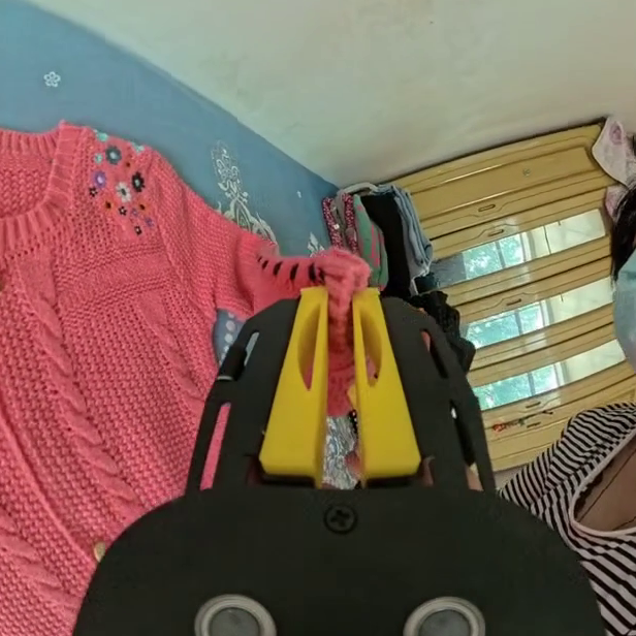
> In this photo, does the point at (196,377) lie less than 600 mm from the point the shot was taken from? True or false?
True
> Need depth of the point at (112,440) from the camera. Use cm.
25.4 cm
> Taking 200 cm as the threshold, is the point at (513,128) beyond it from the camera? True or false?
False
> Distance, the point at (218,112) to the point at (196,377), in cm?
63.7 cm
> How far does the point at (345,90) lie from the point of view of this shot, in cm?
70.9 cm
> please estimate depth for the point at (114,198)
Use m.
0.310 m
